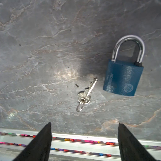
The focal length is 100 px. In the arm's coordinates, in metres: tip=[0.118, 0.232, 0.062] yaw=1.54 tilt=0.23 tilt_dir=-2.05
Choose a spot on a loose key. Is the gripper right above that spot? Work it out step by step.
Loose key: pixel (87, 92)
Going straight down, the gripper lands at: (91, 95)
Gap right in the picture ~ -0.006 m
Gap up in the picture ~ 0.004 m
Picture right, in the arm's axes = (cos(yaw), sin(yaw)) = (cos(1.54), sin(1.54)) = (0.031, 1.000)
Picture up, in the arm's axes = (-sin(yaw), cos(yaw)) = (-1.000, 0.031)
Move = gap right * picture right + gap up * picture up = -0.006 * (0.031, 1.000) + 0.004 * (-1.000, 0.031) = (-0.004, -0.006) m
Target = tip + move = (0.118, 0.232) + (-0.004, -0.006) = (0.114, 0.226) m
Distance to move = sqrt((-0.004)**2 + (-0.006)**2) = 0.007 m
Lined up (within 0.02 m)? 0.007 < 0.02, so yes
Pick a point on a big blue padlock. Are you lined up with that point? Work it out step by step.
Big blue padlock: pixel (122, 79)
Going straight down, the gripper lands at: (91, 95)
Gap right in the picture ~ 0.035 m
Gap up in the picture ~ 0.032 m
Picture right, in the arm's axes = (cos(yaw), sin(yaw)) = (cos(1.54), sin(1.54)) = (0.031, 1.000)
Picture up, in the arm's axes = (-sin(yaw), cos(yaw)) = (-1.000, 0.031)
Move = gap right * picture right + gap up * picture up = 0.035 * (0.031, 1.000) + 0.032 * (-1.000, 0.031) = (-0.031, 0.036) m
Target = tip + move = (0.118, 0.232) + (-0.031, 0.036) = (0.087, 0.268) m
Distance to move = sqrt((-0.031)**2 + 0.036**2) = 0.048 m
Lined up (within 0.02 m)? 0.048 >= 0.02, so no
